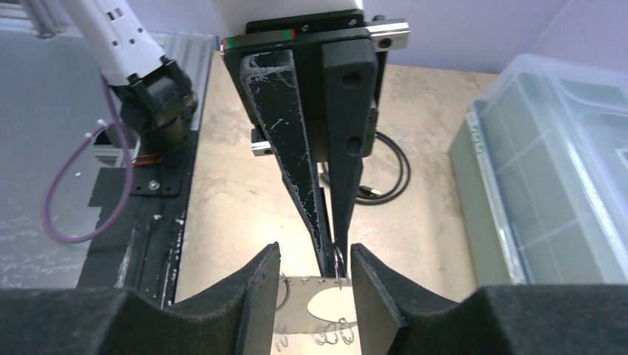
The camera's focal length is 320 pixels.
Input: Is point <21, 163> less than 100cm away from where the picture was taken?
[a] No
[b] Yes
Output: b
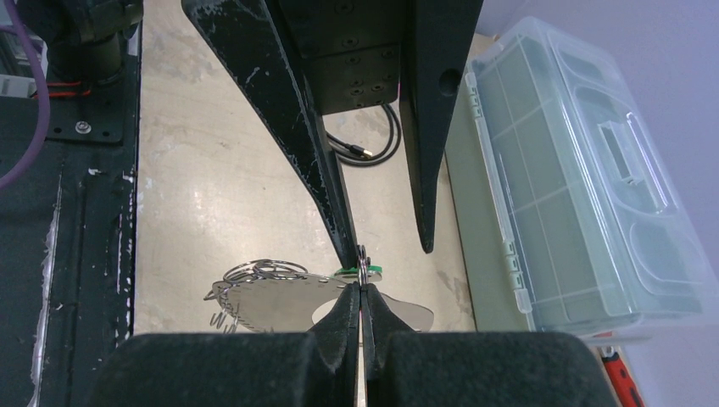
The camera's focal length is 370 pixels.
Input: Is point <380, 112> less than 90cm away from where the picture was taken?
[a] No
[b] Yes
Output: b
